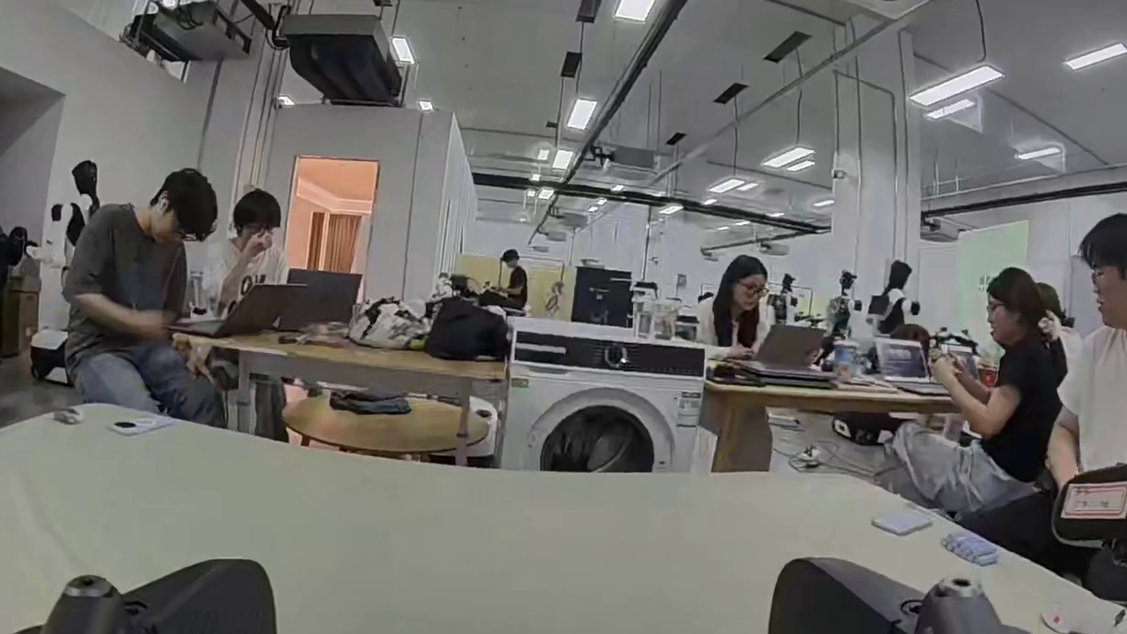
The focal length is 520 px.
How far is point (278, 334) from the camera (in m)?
1.526
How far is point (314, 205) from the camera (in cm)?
623.4
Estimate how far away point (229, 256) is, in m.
2.125
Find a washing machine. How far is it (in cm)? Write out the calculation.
Location: (598, 397)
Edges: (508, 392), (700, 405)
Size in the image = sqrt((700 - 508)^2 + (405 - 392)^2) = 192 px
Real size: about 57.3 cm
Distance from the camera = focal length * real size / size in the image = 520 * 57.3 / 192 = 155.2 cm
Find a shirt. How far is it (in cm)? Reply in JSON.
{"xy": [119, 264], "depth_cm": 143.8}
